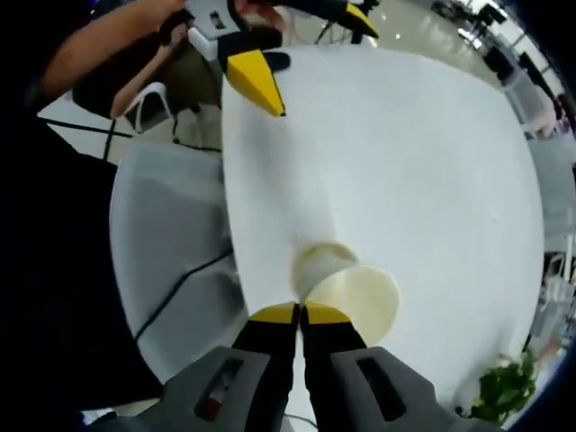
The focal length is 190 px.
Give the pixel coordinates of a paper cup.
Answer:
(360, 301)

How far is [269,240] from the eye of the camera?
0.288 metres

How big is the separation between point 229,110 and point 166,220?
0.234 m

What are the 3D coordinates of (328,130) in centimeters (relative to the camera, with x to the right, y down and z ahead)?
(5.3, -15.3, 30.1)

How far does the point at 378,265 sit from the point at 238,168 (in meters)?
0.280

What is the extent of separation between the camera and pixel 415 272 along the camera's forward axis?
0.919ft

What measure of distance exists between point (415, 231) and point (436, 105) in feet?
1.059

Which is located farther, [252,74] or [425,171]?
[425,171]

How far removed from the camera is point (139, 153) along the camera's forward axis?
0.171m

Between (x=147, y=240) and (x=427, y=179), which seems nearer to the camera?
(x=147, y=240)

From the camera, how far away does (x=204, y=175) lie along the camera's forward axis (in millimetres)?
284

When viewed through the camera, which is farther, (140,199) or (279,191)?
(279,191)

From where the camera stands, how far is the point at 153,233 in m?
0.200

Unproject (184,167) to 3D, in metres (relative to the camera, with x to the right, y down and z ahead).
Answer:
(-0.173, -0.078, 0.245)

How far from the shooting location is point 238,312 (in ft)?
1.005

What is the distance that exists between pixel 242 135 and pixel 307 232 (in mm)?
202

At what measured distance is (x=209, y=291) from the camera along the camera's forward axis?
10.63 inches

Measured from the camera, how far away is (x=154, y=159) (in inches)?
7.64
